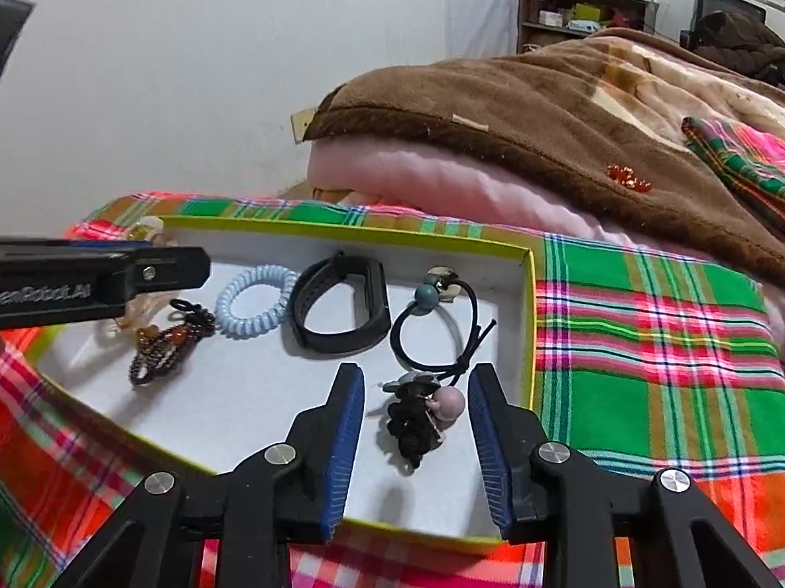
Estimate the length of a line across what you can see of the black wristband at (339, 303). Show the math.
Actual size ≈ 5.4 cm
Edges: (288, 310), (387, 297)
Size in pixels = √((387 - 288)² + (310 - 297)²) = 100 px
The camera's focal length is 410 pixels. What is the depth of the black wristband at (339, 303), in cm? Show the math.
Depth = focal length · actual size / size in pixels = 410 · 5.4 / 100 = 22.1 cm
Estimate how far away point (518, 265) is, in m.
0.216
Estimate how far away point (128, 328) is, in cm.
21.4
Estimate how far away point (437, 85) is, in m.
0.450
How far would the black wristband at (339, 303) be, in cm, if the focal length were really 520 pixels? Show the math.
Depth = focal length · actual size / size in pixels = 520 · 5.4 / 100 = 28.1 cm
